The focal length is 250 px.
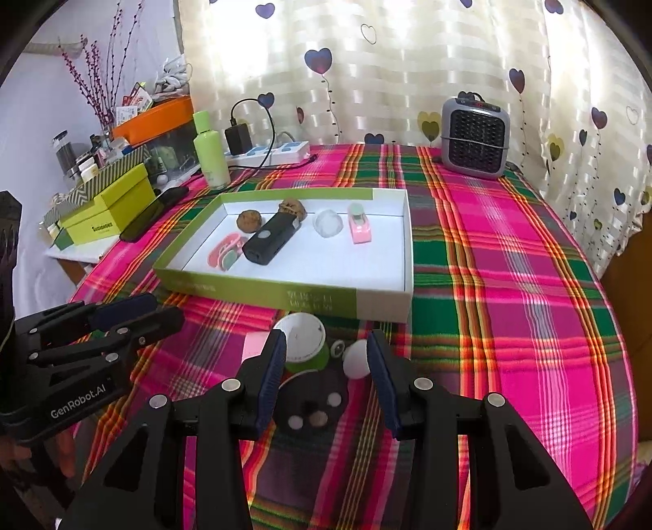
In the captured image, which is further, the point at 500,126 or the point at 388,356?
the point at 500,126

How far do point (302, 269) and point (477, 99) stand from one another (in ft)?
1.44

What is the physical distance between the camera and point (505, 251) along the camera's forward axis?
8.45 inches

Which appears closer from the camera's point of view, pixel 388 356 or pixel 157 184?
pixel 388 356

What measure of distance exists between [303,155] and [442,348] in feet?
1.44

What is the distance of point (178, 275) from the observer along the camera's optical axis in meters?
0.20

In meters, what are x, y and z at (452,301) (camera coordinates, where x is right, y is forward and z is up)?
(0.103, 0.183, -0.022)

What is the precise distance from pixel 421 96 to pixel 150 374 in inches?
25.75

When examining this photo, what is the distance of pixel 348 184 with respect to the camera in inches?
13.78

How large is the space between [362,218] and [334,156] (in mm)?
274

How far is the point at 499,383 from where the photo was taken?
5.01 inches

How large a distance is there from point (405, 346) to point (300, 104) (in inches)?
22.49

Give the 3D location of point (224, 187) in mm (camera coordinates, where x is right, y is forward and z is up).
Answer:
(-184, 419, 160)

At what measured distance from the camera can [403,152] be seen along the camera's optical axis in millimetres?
445

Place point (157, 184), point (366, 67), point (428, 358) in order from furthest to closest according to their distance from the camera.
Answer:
point (157, 184)
point (366, 67)
point (428, 358)

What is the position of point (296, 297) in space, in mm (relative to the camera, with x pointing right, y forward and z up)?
(-20, 180, -17)

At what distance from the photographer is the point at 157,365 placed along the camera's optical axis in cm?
17.0

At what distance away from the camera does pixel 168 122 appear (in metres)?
0.45

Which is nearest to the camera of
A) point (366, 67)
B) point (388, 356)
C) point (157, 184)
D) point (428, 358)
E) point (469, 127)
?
point (388, 356)

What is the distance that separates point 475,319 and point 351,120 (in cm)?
50.6

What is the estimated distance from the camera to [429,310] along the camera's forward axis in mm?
181

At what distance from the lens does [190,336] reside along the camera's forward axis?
191 millimetres
